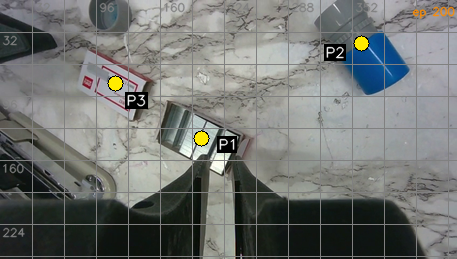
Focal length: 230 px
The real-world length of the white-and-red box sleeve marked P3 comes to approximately 7 centimeters.
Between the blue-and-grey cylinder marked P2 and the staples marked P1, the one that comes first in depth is the blue-and-grey cylinder.
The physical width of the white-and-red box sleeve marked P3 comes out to 4 centimeters.
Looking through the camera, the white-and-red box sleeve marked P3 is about 21 centimeters away.
